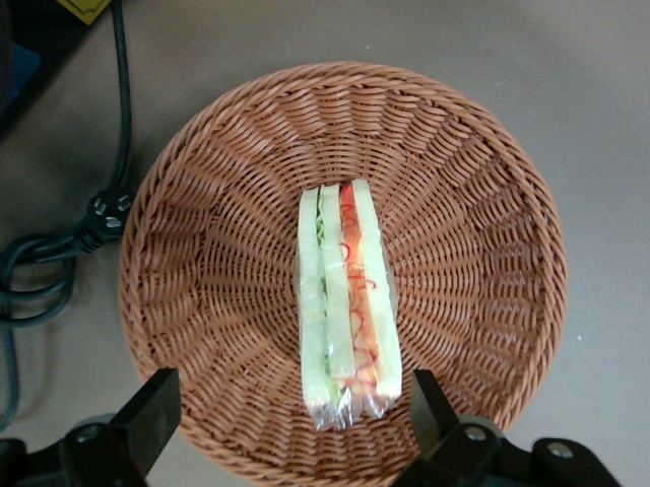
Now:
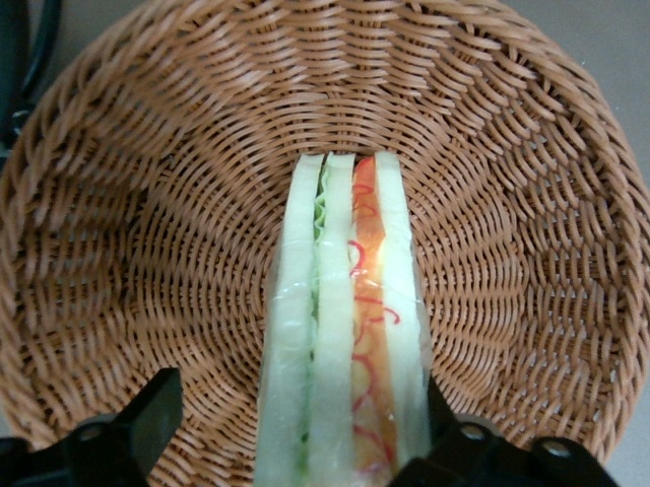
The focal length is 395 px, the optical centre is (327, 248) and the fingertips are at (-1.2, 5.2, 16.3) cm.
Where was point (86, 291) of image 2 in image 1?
[177, 304]
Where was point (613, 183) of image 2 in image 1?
[515, 174]
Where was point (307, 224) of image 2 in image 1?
[313, 237]
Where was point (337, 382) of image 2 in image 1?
[341, 324]
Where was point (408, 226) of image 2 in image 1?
[378, 227]
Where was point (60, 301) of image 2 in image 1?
[164, 312]
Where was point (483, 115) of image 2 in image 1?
[424, 140]
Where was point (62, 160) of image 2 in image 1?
[155, 223]
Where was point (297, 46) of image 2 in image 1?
[287, 120]
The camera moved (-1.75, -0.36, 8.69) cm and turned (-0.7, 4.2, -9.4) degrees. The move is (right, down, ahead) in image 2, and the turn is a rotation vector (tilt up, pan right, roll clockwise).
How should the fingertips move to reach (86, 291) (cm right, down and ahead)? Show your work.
Match in image 1: (177, 304)
Lens distortion: small
Without the rotation = (177, 304) rotated by (0.7, -4.2, 9.4) degrees = (136, 272)
Shift in x = 136 - 86 = 50 px
Pixels from centre = 136 - 327 = -191 px
Depth = (focal length * move right - pixels from centre * move ahead) / shift = (395 * (-1.75) - (-191) * 8.69) / 50 = (-691.25 - (-1659.79)) / 50 = 968.54 / 50 = 19.4 cm
Right of the camera = (x - centre x) * depth / focal length = (86 - 327) * 19.4 / 395 = -11.8 cm
Down from the camera = (y - centre y) * depth / focal length = (291 - 248) * 19.4 / 395 = 2.1 cm
From the fingertips = (right, down, depth) - fingertips = (-11.8, 2.1, 19.4) - (-1.2, 5.2, 16.3) = (-10.6, -3.1, 3.1) cm
Is that point where the fingertips would close? no
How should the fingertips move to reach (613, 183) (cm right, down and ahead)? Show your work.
Match in image 1: (515, 174)
Lens distortion: small
Without the rotation = (515, 174) rotated by (0.7, -4.2, 9.4) degrees = (491, 200)
Shift in x = 491 - 613 = -122 px
Pixels from centre = 491 - 327 = 164 px
Depth = (focal length * move right - pixels from centre * move ahead) / shift = (395 * (-1.75) - 164 * 8.69) / (-122) = (-691.25 - 1425.16) / (-122) = -2116.41 / (-122) = 17.3 cm
Right of the camera = (x - centre x) * depth / focal length = (613 - 327) * 17.3 / 395 = 12.5 cm
Down from the camera = (y - centre y) * depth / focal length = (183 - 248) * 17.3 / 395 = -2.8 cm
From the fingertips = (right, down, depth) - fingertips = (12.5, -2.8, 17.3) - (-1.2, 5.2, 16.3) = (13.7, -8.0, 1.0) cm
Is that point where the fingertips would close? no
